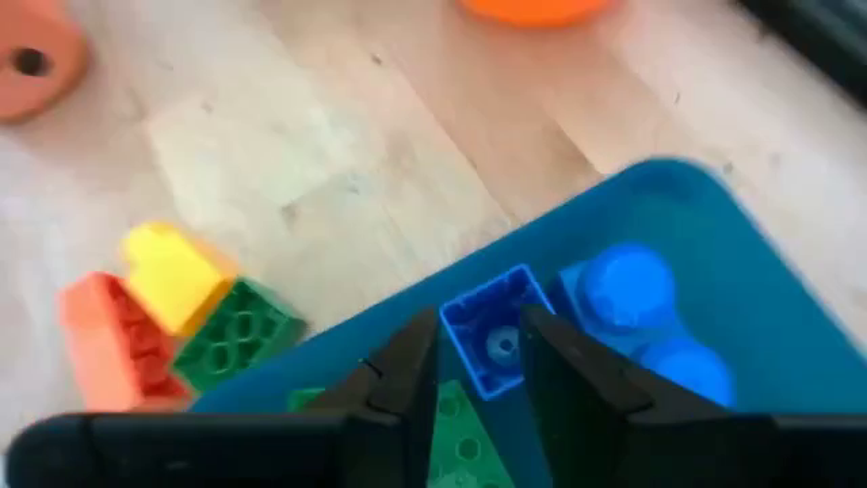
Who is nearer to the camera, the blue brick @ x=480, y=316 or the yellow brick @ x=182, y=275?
The blue brick.
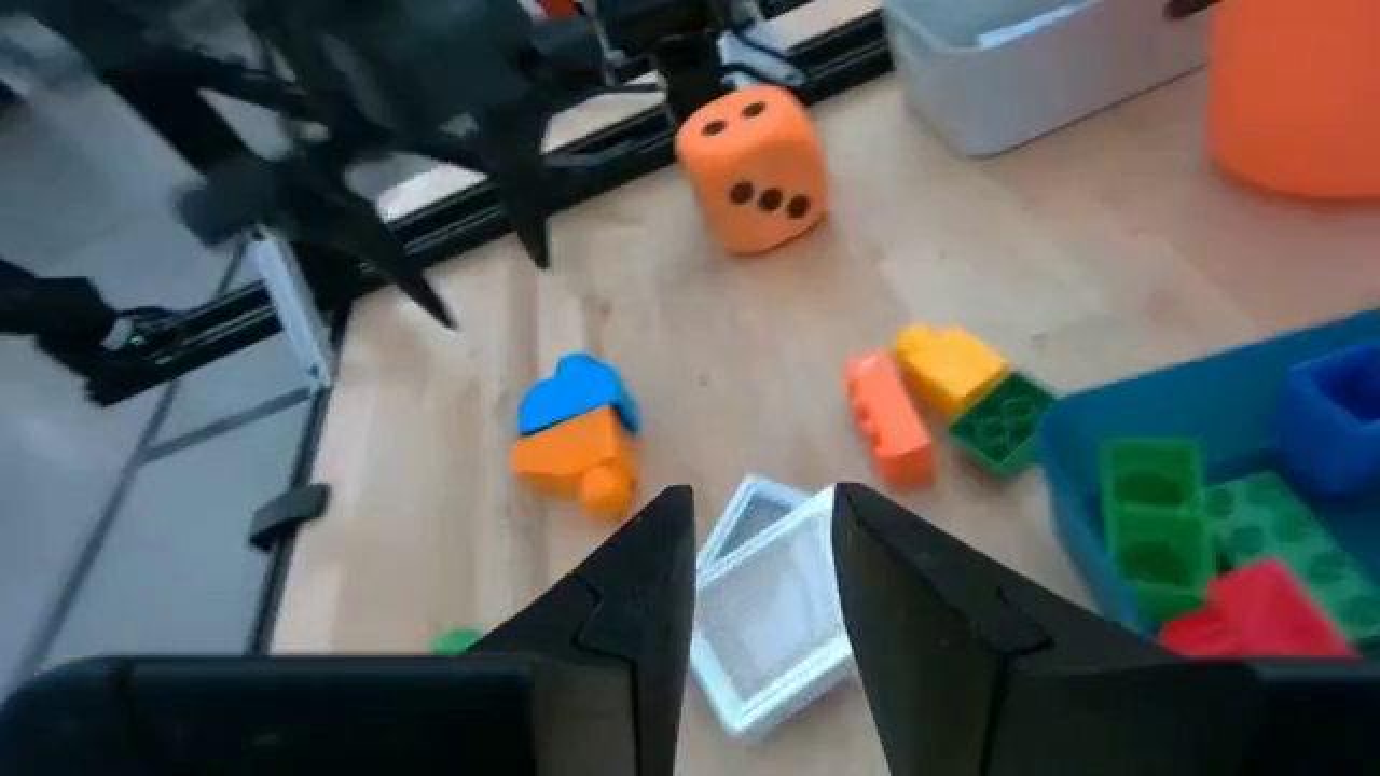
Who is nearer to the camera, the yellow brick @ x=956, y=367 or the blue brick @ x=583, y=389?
The yellow brick.
